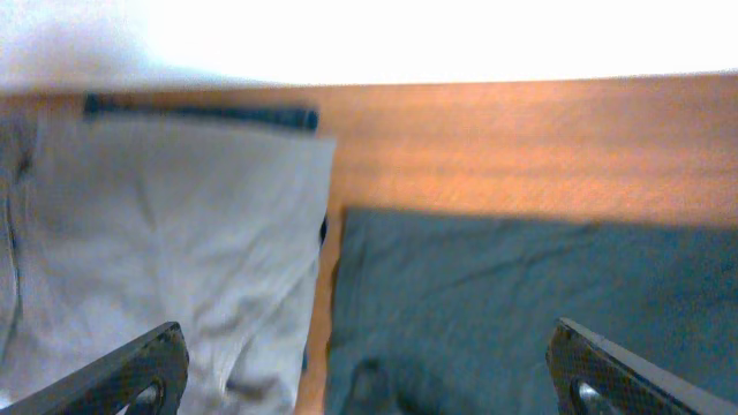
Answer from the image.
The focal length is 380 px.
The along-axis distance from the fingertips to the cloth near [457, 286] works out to 7.8 in.
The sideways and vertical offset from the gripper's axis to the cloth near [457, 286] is 3.1 in to the right and 5.4 in down.
